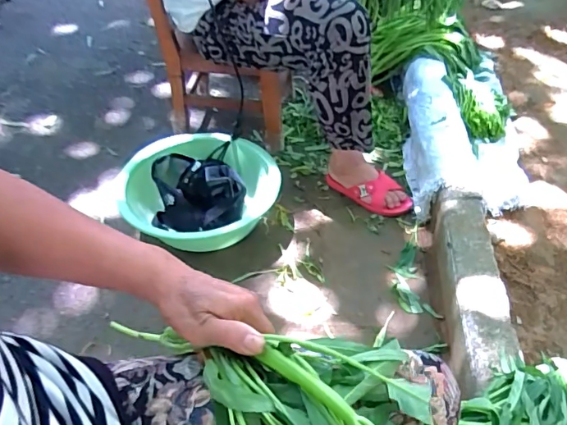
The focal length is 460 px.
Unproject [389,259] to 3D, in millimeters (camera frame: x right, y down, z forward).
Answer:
(244, 110, 1019)

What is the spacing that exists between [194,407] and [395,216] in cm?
82.7

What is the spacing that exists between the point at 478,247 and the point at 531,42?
109.3 cm

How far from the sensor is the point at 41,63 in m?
1.710

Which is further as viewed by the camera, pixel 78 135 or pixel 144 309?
pixel 78 135

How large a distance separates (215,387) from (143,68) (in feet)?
4.919

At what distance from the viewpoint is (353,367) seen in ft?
1.122

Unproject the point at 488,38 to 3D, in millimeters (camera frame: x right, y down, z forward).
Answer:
(742, -613, 1644)

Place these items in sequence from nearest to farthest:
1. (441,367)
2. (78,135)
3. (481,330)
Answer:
(441,367), (481,330), (78,135)

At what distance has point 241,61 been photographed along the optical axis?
108.3 cm

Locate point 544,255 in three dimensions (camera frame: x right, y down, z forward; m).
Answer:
(0.599, 0.099, 0.985)

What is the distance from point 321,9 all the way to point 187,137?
460mm

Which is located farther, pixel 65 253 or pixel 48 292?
pixel 48 292

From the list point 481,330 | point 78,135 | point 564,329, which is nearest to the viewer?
point 481,330

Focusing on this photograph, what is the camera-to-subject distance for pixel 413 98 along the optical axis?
1293 mm

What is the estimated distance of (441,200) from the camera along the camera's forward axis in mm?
989

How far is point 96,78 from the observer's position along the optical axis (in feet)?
5.259

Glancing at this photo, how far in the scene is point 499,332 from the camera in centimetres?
72.9

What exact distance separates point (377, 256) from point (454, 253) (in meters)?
0.198

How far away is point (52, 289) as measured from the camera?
3.304 ft

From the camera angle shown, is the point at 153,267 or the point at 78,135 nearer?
the point at 153,267

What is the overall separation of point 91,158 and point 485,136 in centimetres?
106.4

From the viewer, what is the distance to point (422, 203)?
42.77 inches
